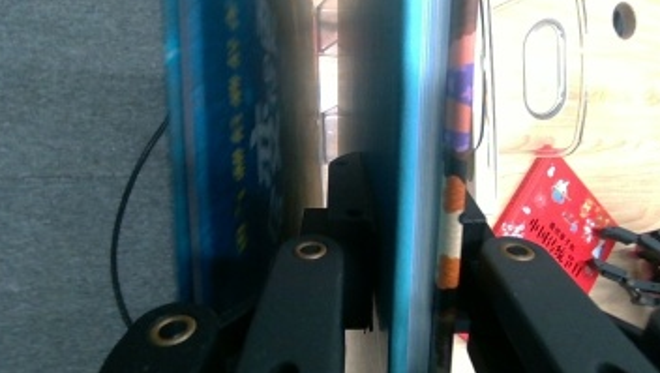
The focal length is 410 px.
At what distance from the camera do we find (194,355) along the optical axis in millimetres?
56

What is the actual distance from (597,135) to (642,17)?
189 mm

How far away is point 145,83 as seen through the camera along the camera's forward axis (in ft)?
3.032

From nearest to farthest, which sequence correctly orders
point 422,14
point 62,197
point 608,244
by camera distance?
point 422,14 < point 608,244 < point 62,197

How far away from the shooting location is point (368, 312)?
8.7 cm

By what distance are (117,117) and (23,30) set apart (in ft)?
0.776

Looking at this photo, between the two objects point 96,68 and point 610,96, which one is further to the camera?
point 96,68

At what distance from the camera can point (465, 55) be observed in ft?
0.194

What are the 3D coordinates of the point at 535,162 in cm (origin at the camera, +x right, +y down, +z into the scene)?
(24.4, -2.9, 47.3)

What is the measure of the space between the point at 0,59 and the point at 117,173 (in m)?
0.306

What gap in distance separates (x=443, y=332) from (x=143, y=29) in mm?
1029

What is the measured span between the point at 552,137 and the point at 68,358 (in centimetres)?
101.5

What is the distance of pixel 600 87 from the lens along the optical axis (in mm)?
516

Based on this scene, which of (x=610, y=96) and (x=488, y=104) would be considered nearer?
(x=488, y=104)

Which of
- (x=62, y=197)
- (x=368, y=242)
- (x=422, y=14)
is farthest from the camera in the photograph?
(x=62, y=197)

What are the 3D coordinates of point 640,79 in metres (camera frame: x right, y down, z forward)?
(0.433, -0.149, 0.544)

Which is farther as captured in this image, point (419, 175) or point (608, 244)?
point (608, 244)

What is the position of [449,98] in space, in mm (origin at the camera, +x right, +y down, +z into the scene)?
(18, -13, 61)

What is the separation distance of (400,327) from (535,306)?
0.022 m

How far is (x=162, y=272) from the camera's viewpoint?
94.6cm

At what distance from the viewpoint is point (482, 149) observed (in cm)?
29.5

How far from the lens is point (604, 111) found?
51.9 centimetres

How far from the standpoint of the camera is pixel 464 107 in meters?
0.061
